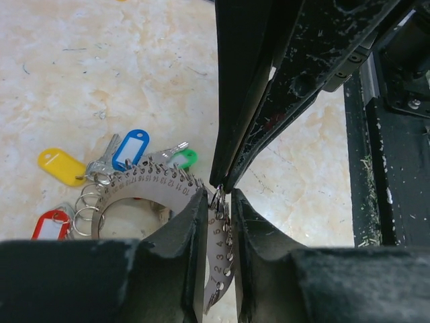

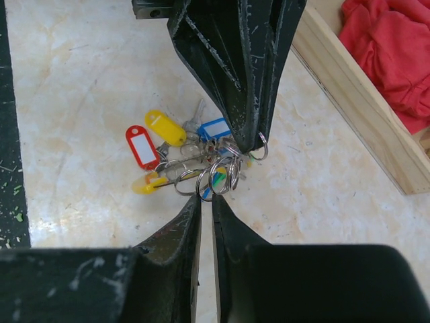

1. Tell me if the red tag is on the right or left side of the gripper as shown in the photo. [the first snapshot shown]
left
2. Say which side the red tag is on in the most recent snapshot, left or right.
left
